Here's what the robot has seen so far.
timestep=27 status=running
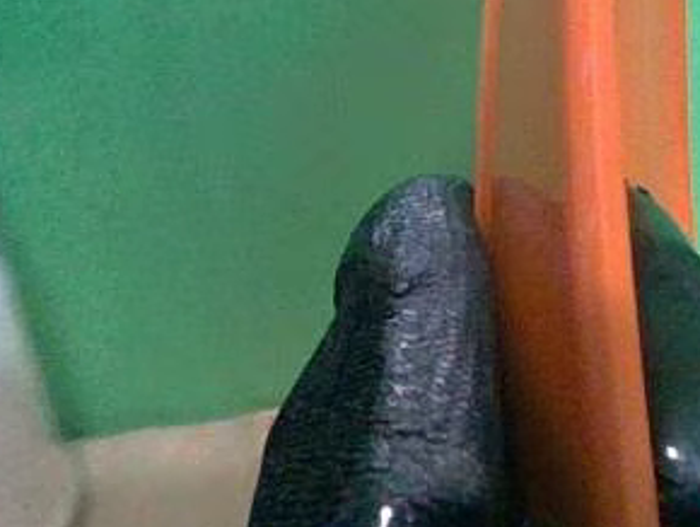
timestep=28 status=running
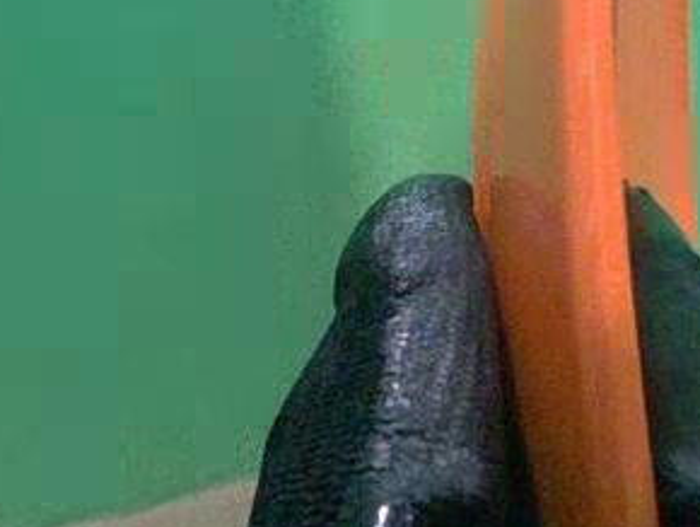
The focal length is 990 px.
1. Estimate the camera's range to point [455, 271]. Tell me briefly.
Approximately 0.072m.
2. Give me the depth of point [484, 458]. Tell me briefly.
Its depth is about 0.062m.
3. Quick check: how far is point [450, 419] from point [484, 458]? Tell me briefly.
It's about 0.003m.
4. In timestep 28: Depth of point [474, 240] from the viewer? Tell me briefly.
It's about 0.077m away.
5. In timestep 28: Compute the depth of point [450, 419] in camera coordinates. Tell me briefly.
0.062m from the camera.
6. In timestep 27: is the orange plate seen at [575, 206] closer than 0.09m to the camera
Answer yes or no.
Yes.
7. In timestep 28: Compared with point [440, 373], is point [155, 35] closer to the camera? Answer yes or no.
No.
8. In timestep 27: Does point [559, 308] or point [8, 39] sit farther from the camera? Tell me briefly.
Point [8, 39], it's more distant.
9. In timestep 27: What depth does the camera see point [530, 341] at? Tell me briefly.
It's about 0.070m away.
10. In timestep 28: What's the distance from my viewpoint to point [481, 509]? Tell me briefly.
About 0.060m from the camera.
